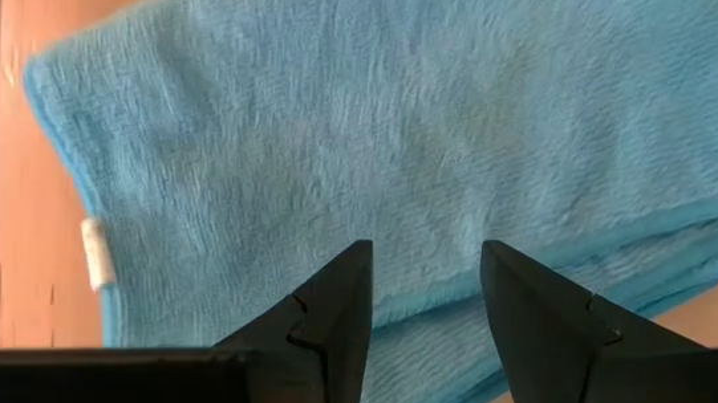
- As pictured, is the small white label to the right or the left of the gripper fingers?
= left
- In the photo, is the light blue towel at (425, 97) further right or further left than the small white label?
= right
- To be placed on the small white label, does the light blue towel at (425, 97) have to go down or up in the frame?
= down
